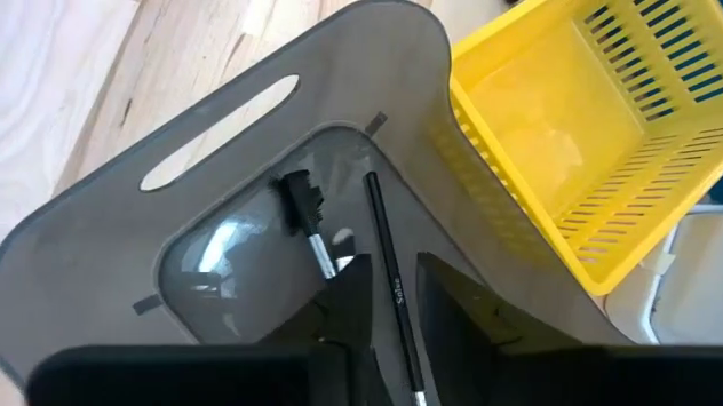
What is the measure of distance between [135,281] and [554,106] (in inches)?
9.03

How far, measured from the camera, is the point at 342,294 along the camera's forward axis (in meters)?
0.076

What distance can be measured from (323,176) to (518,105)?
0.120m

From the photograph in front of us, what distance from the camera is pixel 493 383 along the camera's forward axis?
58mm

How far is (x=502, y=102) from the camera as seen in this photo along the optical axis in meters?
0.208

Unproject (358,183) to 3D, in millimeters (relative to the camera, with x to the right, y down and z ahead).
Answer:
(-1, -10, 184)

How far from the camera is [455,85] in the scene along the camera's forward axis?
0.133 meters

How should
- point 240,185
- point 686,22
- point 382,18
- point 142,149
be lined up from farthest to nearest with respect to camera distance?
point 686,22
point 240,185
point 382,18
point 142,149

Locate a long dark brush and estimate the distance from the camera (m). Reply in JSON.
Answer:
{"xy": [376, 215], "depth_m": 0.183}

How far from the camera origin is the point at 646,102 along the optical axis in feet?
0.719

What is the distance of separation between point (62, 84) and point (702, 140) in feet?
1.014

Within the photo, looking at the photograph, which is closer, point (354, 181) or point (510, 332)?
point (510, 332)

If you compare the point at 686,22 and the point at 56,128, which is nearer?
the point at 56,128

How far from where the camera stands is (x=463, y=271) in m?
0.190

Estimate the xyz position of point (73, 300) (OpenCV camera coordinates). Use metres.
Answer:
(-0.076, 0.026, 0.097)

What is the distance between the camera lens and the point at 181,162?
166 mm

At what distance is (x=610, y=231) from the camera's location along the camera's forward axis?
6.67 inches

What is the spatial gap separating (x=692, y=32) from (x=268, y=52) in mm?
217

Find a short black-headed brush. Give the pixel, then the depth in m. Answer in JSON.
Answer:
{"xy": [303, 204], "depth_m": 0.170}
